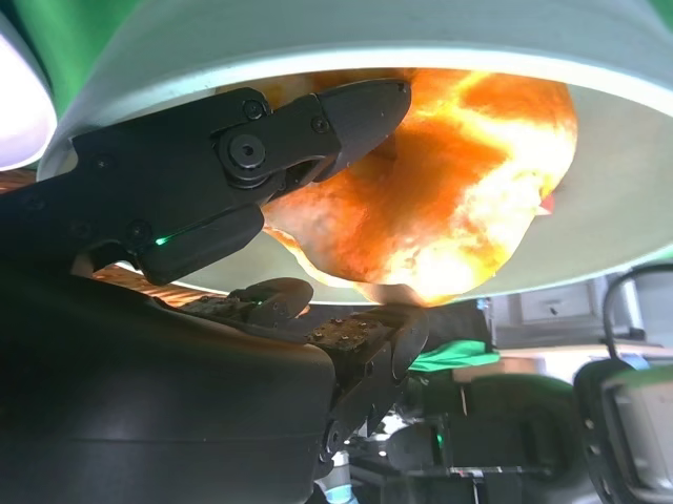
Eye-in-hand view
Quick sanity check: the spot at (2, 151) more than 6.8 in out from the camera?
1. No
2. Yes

2

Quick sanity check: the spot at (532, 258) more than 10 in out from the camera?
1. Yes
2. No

2

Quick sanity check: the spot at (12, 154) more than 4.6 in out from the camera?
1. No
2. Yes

2

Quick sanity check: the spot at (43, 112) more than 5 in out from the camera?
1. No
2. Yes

2

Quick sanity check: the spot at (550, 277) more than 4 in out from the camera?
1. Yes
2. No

1

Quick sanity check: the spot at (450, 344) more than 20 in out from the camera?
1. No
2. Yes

2

